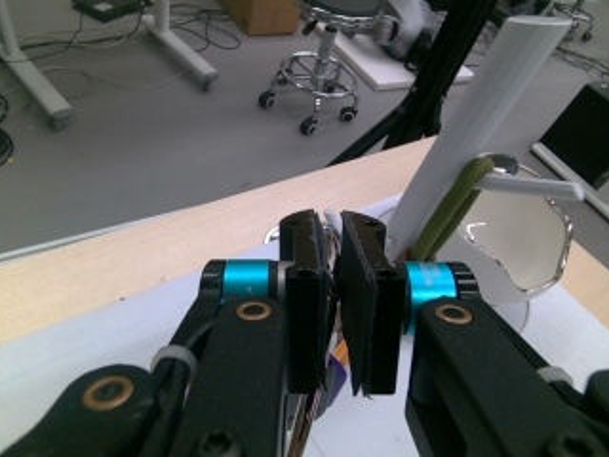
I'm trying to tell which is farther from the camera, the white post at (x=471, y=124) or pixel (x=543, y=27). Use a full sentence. Of the white post at (x=471, y=124) and pixel (x=543, y=27), the camera is farther from the white post at (x=471, y=124).
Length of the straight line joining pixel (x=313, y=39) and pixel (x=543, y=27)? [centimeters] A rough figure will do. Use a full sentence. The straight-line distance between pixel (x=313, y=39) and pixel (x=543, y=27) is 221 cm.
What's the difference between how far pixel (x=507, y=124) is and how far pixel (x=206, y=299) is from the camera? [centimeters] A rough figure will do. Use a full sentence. The range offset of pixel (x=507, y=124) beyond pixel (x=206, y=299) is 195 cm.
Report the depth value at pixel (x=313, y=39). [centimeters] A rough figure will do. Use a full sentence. Looking through the camera, pixel (x=313, y=39) is about 215 cm away.
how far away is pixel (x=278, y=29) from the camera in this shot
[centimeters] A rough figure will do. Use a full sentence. The camera's distance to pixel (x=278, y=29) comes out to 203 cm.
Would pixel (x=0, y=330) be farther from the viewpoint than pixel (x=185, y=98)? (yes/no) no
